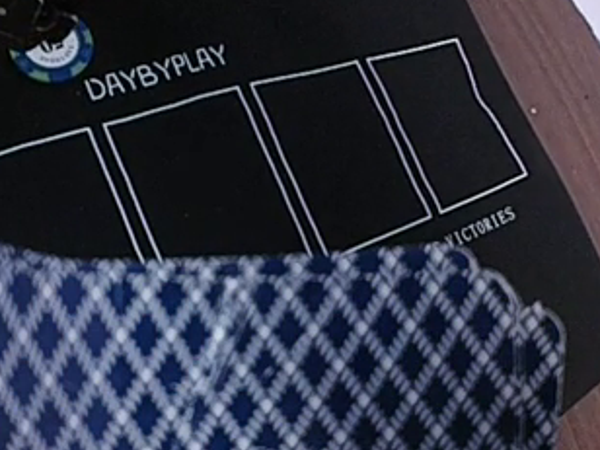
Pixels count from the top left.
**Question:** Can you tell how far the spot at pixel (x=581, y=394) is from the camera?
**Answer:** Approx. 354 mm

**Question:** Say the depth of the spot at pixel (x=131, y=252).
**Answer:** Approx. 271 mm

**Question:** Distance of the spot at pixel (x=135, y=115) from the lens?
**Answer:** Approx. 292 mm

